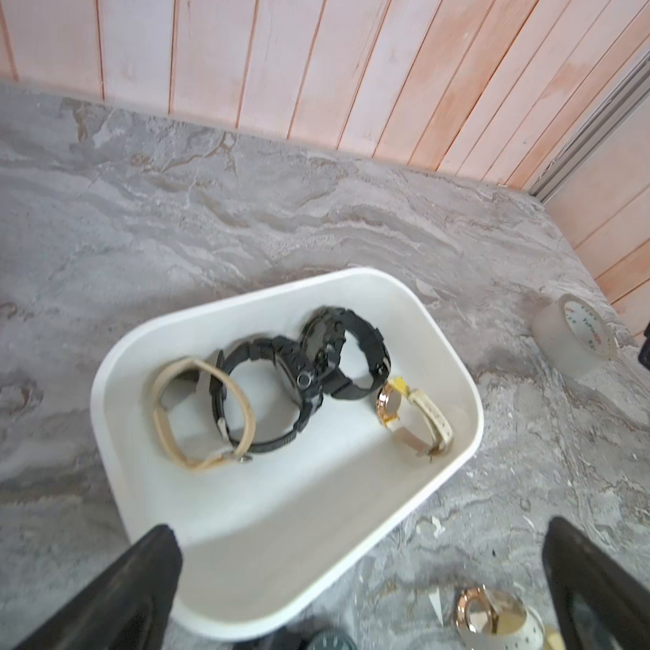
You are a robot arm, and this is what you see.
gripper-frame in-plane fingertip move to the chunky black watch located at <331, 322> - 2.2 centimetres left, then 3.7 centimetres down
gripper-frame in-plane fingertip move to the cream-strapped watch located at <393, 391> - 2.8 centimetres right, then 9.7 centimetres down
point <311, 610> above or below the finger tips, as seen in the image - below
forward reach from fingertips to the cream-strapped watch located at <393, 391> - 19.1 centimetres
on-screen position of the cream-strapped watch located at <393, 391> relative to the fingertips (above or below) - above
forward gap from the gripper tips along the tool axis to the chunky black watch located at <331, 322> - 19.1 centimetres
